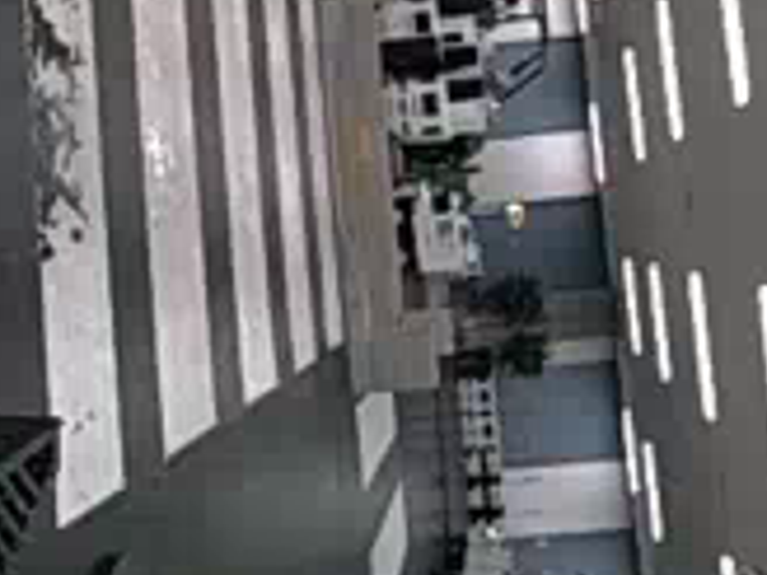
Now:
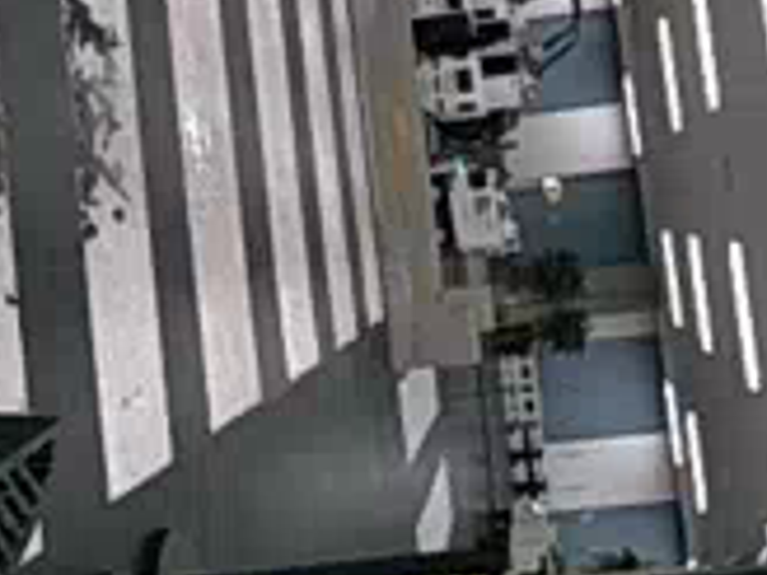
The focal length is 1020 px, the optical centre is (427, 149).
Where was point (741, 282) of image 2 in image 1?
[700, 312]
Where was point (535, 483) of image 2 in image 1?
[491, 509]
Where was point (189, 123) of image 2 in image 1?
[152, 143]
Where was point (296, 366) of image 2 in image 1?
[253, 390]
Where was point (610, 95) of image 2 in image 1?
[575, 122]
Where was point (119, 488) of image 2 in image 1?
[70, 512]
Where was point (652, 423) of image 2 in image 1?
[609, 450]
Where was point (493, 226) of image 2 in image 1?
[455, 250]
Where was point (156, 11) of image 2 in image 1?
[122, 30]
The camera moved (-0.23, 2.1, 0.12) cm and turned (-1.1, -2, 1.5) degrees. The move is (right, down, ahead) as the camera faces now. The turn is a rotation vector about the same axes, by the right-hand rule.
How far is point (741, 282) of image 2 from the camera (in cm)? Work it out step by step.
Match in image 1: (700, 312)
Lens distortion: small
Without the rotation = (700, 312) rotated by (1.1, 2, -1.5) degrees = (742, 286)
Shift in y = 286 - 282 = 4 px, too small to triangulate
Estimated depth ≈ 845.4 cm
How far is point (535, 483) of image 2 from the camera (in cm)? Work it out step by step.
Match in image 1: (491, 509)
Lens distortion: small
Without the rotation = (491, 509) rotated by (1.1, 2, -1.5) degrees = (535, 486)
Shift in y = 486 - 483 = 3 px, too small to triangulate
Estimated depth ≈ 1412.5 cm
